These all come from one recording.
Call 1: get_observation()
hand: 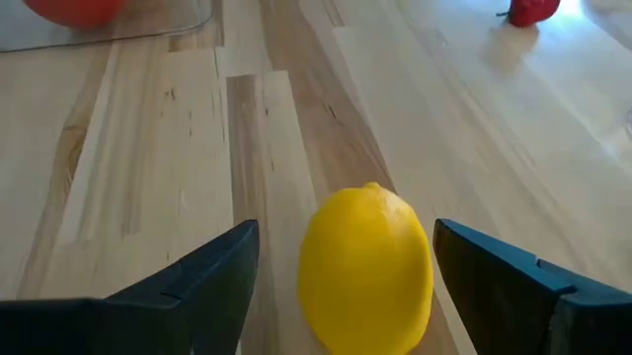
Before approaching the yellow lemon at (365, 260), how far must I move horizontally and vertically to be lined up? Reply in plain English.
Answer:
Slide 0.004m right and 0.006m down.
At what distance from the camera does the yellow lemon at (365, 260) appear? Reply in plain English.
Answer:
The camera is 0.105m from the yellow lemon at (365, 260).
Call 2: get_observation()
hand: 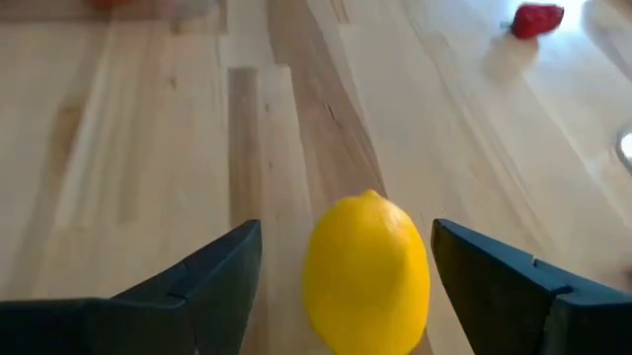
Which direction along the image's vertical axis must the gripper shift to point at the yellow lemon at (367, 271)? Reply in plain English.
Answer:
Direction: down.
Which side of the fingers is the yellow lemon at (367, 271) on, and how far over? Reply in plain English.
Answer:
Something like 0.006m right.
